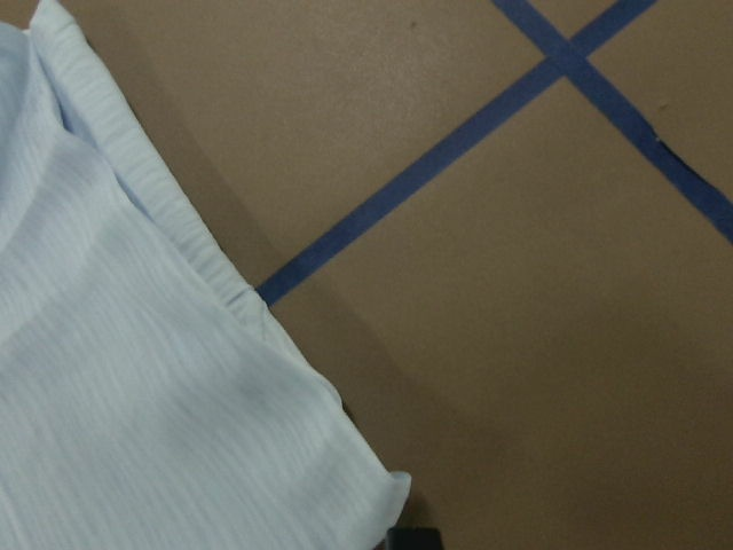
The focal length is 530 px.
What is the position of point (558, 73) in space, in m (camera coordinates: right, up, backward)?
(0.072, 0.076, -0.201)

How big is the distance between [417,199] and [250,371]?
0.294 feet

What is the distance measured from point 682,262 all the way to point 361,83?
0.138 meters

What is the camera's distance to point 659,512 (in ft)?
0.560

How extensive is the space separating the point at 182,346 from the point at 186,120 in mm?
99

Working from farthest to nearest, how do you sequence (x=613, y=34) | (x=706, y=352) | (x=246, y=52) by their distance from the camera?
(x=246, y=52) > (x=613, y=34) > (x=706, y=352)

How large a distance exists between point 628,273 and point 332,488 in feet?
0.415

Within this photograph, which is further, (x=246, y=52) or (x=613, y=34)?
(x=246, y=52)

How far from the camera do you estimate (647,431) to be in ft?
0.575

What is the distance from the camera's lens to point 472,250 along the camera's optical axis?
0.197 meters

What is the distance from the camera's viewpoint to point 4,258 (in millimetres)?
235

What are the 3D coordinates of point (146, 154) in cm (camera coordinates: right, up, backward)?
(-9.0, 4.8, -21.4)

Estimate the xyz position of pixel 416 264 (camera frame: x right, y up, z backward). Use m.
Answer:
(0.018, 0.003, -0.200)

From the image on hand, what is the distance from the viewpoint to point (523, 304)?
0.190 meters

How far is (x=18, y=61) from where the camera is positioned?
250mm

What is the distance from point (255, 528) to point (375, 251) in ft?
0.358

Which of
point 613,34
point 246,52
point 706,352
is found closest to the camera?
point 706,352

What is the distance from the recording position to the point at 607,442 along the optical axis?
0.581 ft

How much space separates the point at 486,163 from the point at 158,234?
130mm

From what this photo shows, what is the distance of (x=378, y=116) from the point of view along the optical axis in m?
0.213

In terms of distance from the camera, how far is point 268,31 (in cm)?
22.9

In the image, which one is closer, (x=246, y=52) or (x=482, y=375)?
(x=482, y=375)

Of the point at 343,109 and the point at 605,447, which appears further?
the point at 343,109
